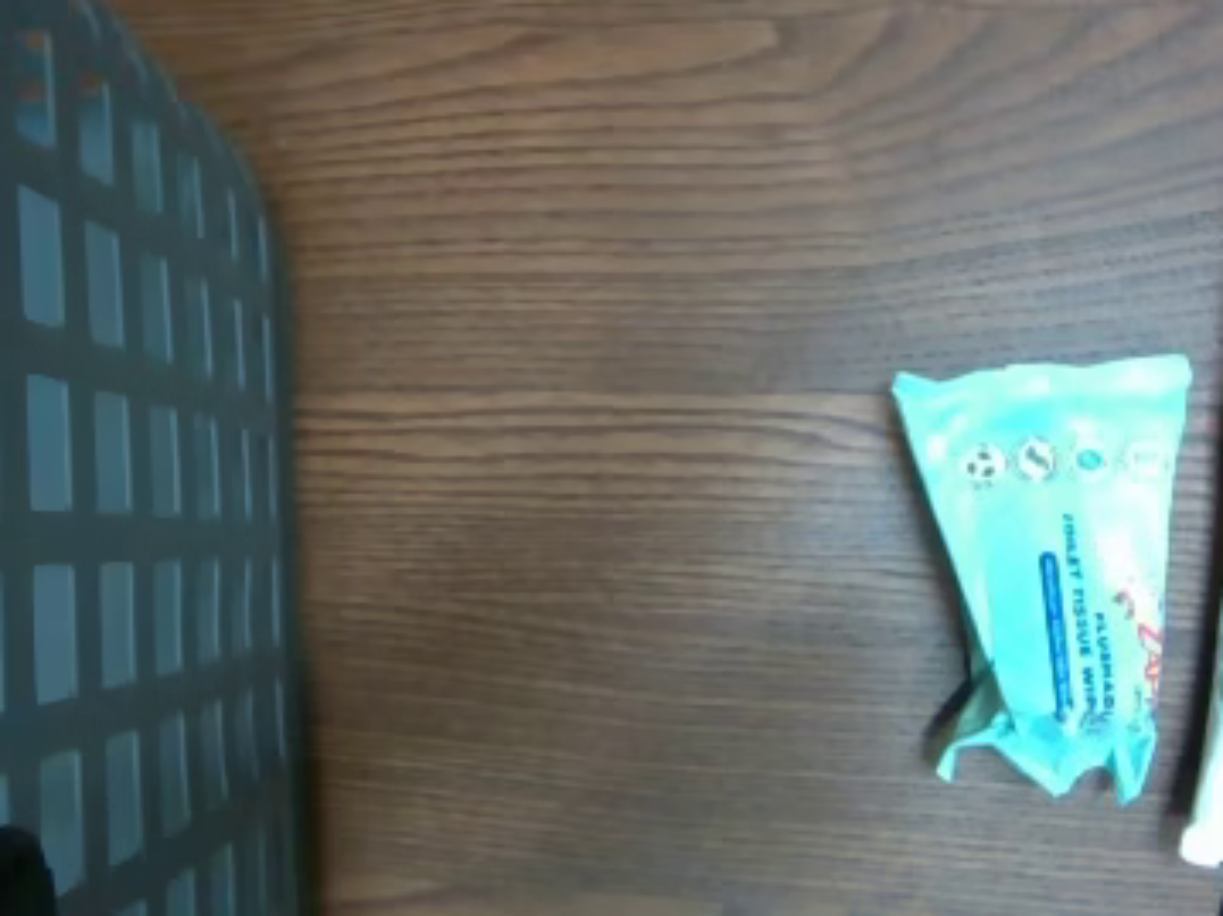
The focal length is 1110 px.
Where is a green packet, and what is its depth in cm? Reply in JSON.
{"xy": [1040, 440], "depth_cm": 32.4}
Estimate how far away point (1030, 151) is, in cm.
34.5
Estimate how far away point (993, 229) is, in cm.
34.6
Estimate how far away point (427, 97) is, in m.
0.376
